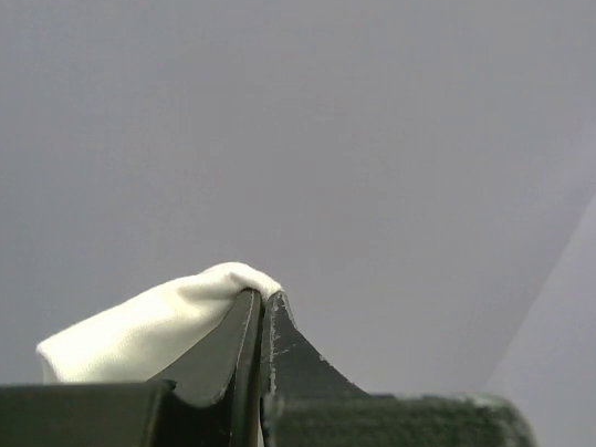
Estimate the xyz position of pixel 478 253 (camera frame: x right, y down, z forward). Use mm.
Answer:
(342, 58, 823)

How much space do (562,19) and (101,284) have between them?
81.8 cm

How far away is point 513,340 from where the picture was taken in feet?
3.13

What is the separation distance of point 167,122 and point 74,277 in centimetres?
24.8

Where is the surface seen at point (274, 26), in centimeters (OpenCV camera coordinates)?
(-3.1, -26.2, 57.2)

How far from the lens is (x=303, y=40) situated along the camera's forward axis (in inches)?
23.17

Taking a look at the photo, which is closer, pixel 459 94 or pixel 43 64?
pixel 43 64

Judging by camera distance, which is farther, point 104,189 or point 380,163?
point 380,163

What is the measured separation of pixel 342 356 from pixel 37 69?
0.65m

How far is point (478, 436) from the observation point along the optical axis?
0.104 ft

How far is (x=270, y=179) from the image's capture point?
64.0cm

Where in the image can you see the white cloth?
(149, 334)

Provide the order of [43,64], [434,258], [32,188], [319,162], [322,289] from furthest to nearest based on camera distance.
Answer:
1. [434,258]
2. [322,289]
3. [319,162]
4. [32,188]
5. [43,64]

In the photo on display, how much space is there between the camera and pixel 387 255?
74.8cm

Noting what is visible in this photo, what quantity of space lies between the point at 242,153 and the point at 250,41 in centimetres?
15.0

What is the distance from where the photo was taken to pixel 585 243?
0.85m

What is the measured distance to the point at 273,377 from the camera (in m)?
0.08

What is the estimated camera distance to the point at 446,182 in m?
0.74
